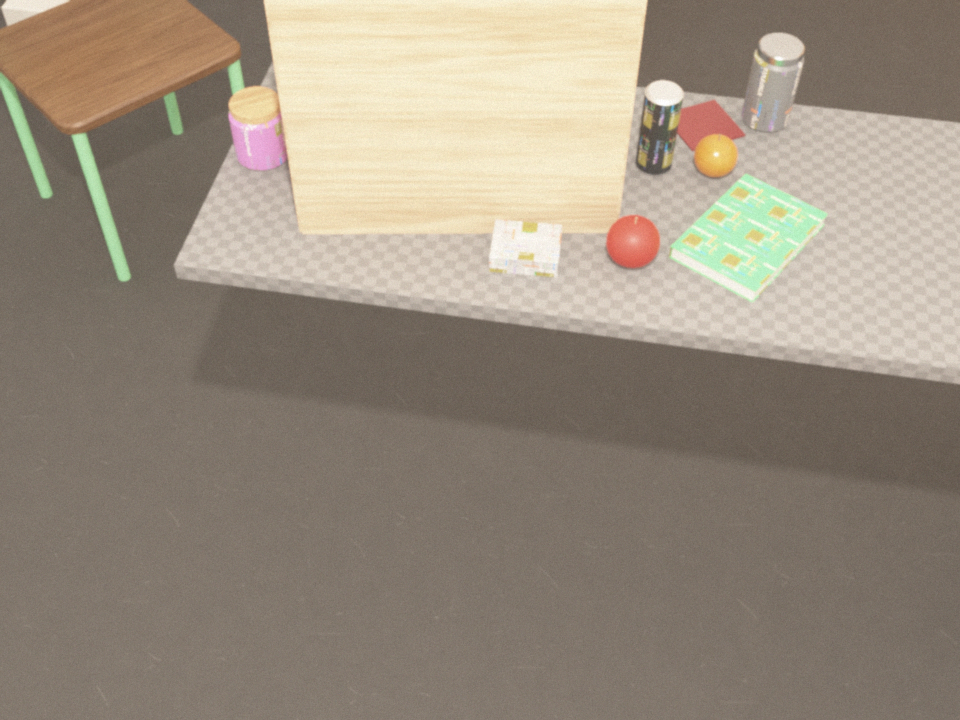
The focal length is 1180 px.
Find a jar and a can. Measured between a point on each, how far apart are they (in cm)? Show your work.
Jar: at (258, 128), depth ~ 165.6 cm
Can: at (658, 127), depth ~ 164.4 cm
Gap in the image plane ~ 55.8 cm
Depth gap = 165.6 - 164.4 = 1.2 cm
Total distance = sqrt(gap in the image plane**2 + depth gap**2) = sqrt(55.8**2 + 1.2**2) = 55.8 cm
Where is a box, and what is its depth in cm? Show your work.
Location: (525, 248)
Edge pixels: (491, 245), (559, 251)
Span in the image = sqrt((559 - 491)**2 + (251 - 245)**2) = 68 px
True span ~ 9.1 cm
Depth = focal length * true span / span in the image = 1180 * 9.1 / 68 = 157.9 cm
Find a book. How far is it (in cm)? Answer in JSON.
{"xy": [748, 237], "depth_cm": 160.4}
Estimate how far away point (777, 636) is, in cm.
218.8
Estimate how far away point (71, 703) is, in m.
2.097
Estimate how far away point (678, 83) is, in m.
3.265
